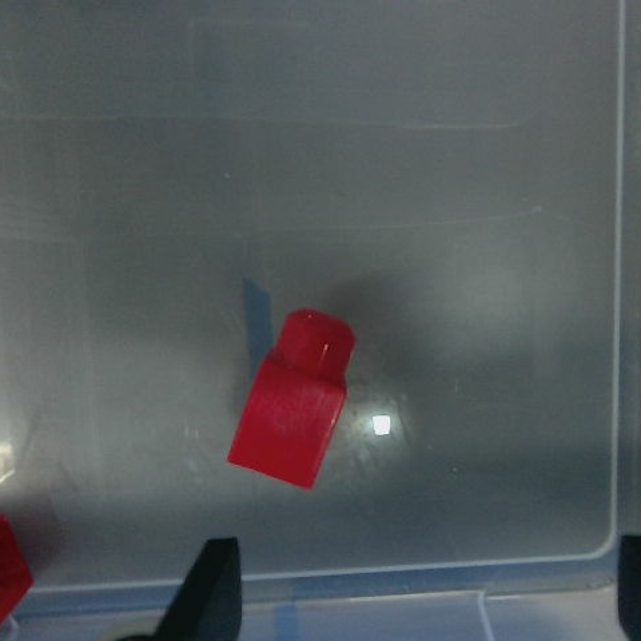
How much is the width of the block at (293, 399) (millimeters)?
31
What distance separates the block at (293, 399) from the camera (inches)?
8.2
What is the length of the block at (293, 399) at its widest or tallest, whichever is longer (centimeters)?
6.0
